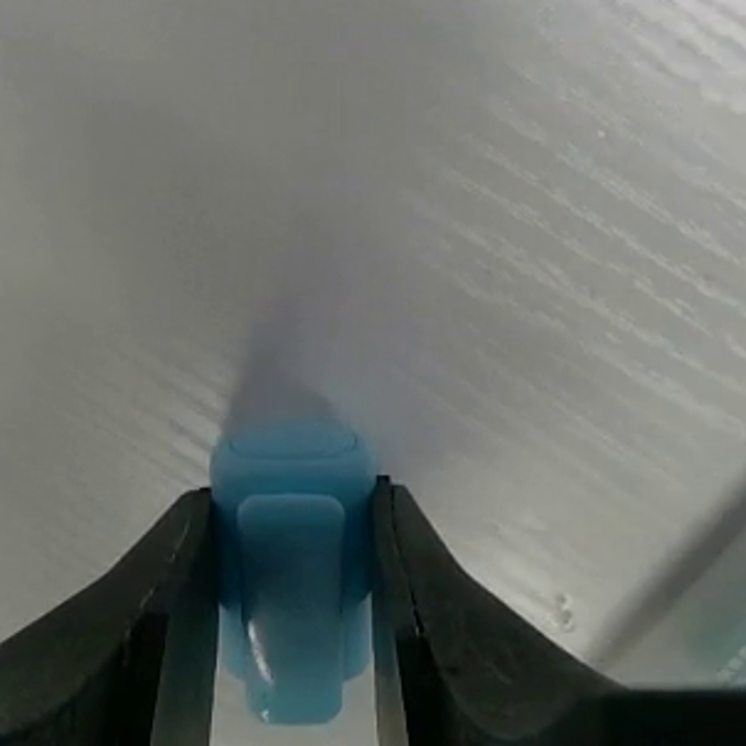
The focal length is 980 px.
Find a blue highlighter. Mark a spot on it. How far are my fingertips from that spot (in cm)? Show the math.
Where the fingertips would meet: at (297, 510), depth ≈ 14.9 cm
Blue highlighter: at (291, 481), depth ≈ 13.0 cm
Ahead = object depth - fingertip depth = 13.0 - 14.9 = -1.9 cm
Right of the fingertips ≈ 0.0 cm
Down from the fingertips ≈ -0.6 cm
Total distance = √(ahead² + right² + down²) = √((-1.9)² + 0.0² + (-0.6)²) = 2.0 cm
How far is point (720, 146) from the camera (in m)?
0.136
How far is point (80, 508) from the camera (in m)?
0.168
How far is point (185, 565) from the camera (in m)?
0.110
